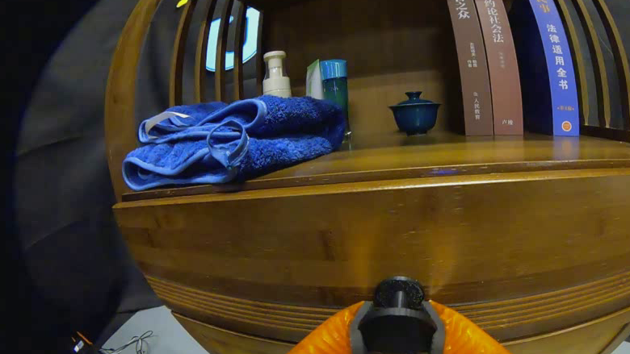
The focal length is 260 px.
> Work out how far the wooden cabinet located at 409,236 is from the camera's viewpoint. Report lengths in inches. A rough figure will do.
That's 4 inches.
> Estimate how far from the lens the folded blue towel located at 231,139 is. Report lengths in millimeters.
That's 168 millimeters.
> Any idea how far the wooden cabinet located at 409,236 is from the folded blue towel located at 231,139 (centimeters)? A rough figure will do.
I get 13 centimeters.
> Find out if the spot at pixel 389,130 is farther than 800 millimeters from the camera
no
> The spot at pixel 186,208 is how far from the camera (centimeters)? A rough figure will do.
Around 16 centimeters.
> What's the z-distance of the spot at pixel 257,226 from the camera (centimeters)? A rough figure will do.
14 centimeters from the camera.
